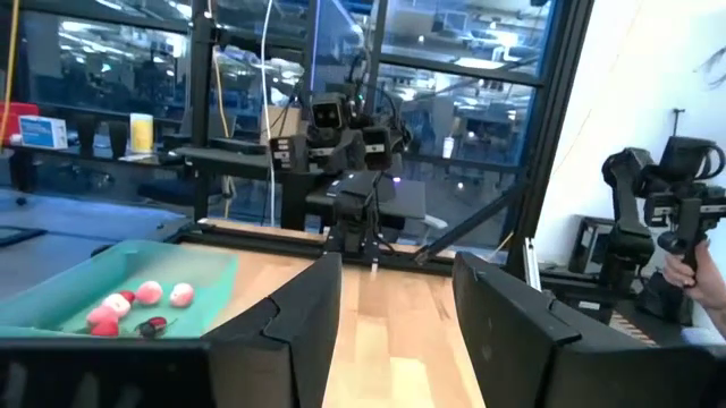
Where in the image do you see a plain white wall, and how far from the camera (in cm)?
(635, 68), 289.2 cm

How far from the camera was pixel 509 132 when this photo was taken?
3.446 meters

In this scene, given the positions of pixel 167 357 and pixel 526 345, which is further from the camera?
pixel 526 345

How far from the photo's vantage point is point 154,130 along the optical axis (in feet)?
7.490

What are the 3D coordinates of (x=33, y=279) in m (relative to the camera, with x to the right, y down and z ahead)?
(-1.986, 0.424, 2.170)

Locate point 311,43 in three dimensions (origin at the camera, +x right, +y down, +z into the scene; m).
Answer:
(-0.144, -0.434, 0.963)

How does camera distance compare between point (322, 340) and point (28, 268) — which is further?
point (28, 268)

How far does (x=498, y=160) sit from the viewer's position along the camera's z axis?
349.8 cm

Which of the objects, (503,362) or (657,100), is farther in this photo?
(657,100)

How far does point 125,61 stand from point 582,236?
417.1 cm

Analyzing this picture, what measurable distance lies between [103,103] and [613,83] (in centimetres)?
426.7

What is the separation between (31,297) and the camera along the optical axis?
1.375ft

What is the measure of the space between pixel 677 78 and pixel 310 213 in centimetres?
335.4

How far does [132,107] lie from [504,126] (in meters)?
3.344

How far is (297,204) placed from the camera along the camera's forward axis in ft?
3.532

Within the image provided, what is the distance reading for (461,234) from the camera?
770mm

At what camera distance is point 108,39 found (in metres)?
3.053

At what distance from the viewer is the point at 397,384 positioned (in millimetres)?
445
